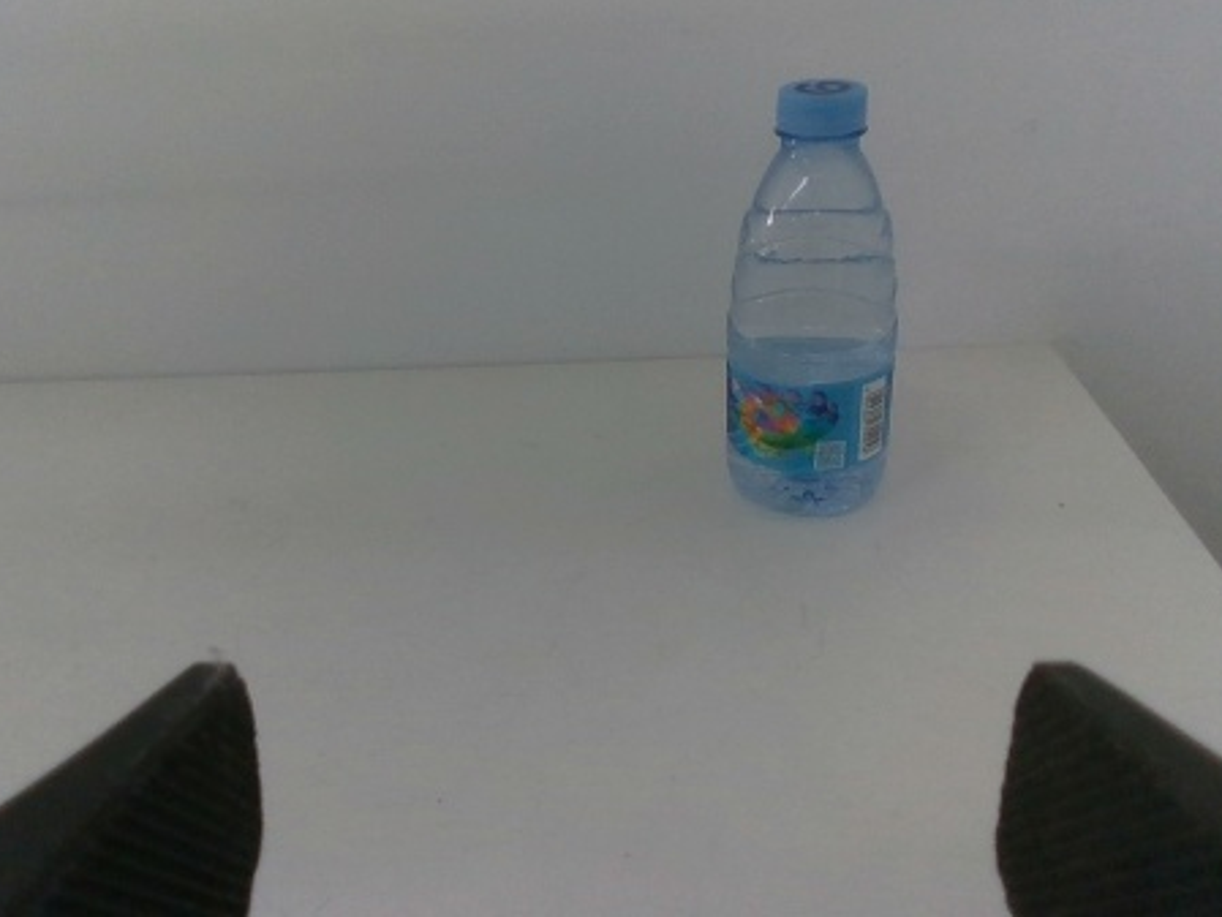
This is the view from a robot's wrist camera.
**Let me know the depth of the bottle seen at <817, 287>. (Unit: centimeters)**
The depth is 46 cm.

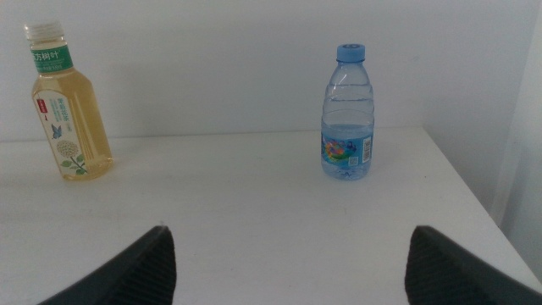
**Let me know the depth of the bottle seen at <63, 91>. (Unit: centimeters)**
The depth is 48 cm.

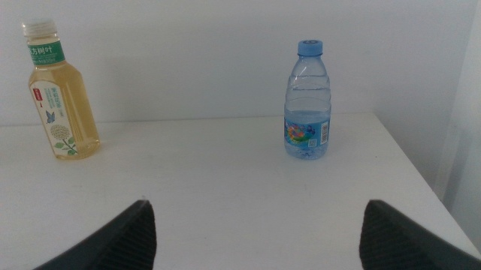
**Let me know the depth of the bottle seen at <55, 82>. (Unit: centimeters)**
The depth is 48 cm.

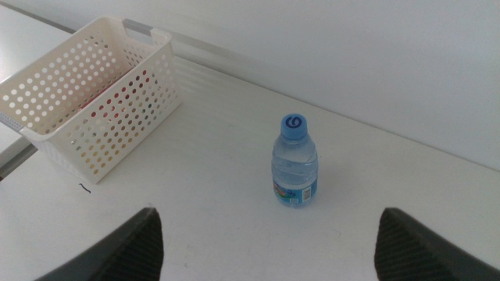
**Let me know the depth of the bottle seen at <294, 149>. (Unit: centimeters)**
The depth is 43 cm.

